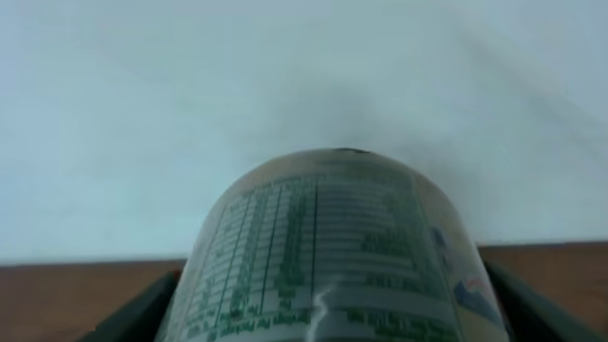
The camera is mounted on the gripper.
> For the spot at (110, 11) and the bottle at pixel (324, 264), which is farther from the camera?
The spot at (110, 11)
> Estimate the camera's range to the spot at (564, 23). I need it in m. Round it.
About 0.22 meters
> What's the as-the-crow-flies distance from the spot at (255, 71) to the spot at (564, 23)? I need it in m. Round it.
About 0.19 meters
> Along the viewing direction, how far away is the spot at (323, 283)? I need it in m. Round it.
About 0.06 meters
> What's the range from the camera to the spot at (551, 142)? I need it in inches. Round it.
About 11 inches
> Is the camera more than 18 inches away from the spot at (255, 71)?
No
